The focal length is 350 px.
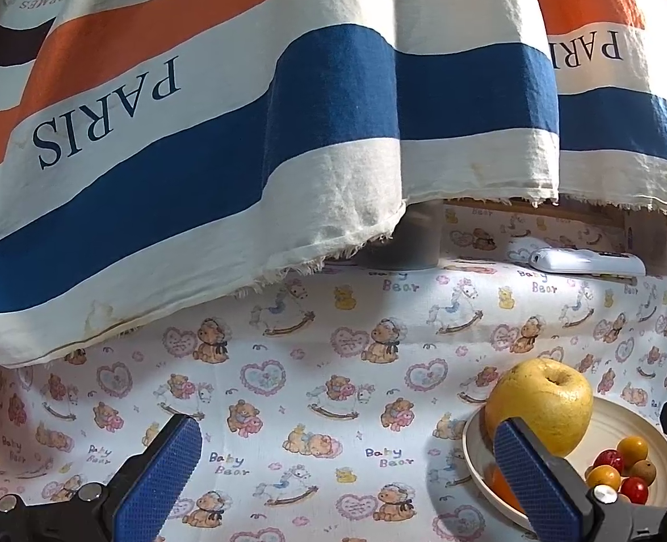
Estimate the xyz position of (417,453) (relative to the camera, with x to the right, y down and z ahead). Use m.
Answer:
(0.070, 0.150, 0.253)

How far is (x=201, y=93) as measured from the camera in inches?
7.64

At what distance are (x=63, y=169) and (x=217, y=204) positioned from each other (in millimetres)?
132

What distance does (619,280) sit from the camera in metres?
0.271

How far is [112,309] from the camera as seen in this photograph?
0.629ft

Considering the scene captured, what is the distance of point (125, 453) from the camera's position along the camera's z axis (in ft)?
0.791

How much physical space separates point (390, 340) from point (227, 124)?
0.193 m

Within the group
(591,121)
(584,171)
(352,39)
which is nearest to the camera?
(352,39)

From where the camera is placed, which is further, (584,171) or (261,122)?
(584,171)

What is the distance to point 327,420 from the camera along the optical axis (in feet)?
0.897

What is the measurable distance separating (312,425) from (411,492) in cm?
10.2

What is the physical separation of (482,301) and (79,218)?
0.308 m

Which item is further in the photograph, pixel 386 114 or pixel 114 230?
pixel 114 230

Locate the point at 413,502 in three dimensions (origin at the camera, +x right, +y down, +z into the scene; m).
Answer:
(0.055, 0.159, 0.198)

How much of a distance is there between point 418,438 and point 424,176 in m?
0.216

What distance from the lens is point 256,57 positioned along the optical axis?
18.7 cm

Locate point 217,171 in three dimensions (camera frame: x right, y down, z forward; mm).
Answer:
(-69, -61, 196)

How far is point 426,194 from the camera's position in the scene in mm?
228

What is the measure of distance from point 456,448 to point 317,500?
12.9 cm

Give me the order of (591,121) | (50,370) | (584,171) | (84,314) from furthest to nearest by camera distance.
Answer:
(584,171) → (591,121) → (50,370) → (84,314)

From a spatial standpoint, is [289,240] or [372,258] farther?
[372,258]

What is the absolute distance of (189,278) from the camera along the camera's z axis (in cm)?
20.2

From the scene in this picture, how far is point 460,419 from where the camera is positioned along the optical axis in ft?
0.931
